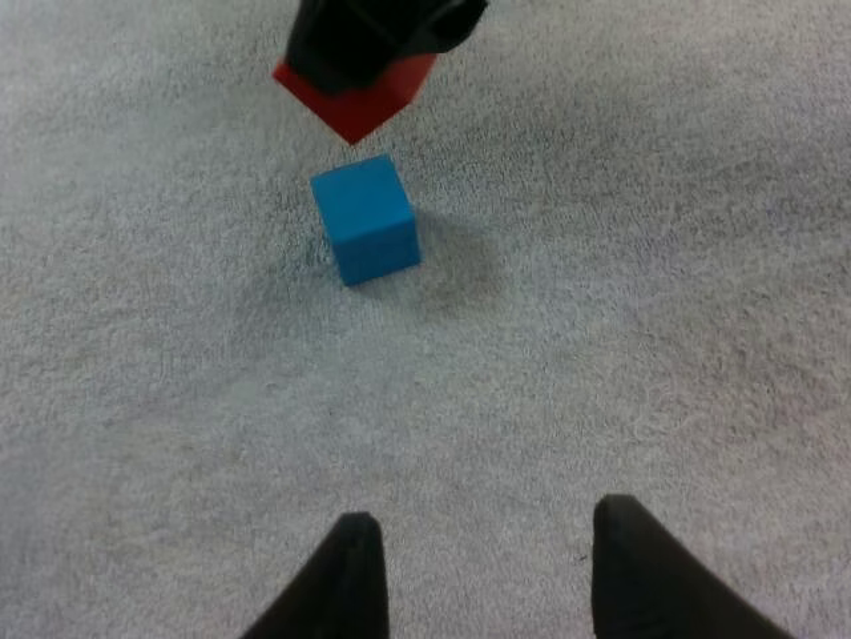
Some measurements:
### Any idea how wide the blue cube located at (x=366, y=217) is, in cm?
My estimate is 3.8 cm.

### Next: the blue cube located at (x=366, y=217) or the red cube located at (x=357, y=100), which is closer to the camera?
The red cube, it seems.

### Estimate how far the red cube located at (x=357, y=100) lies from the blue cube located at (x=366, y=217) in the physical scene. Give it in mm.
Close to 68 mm.

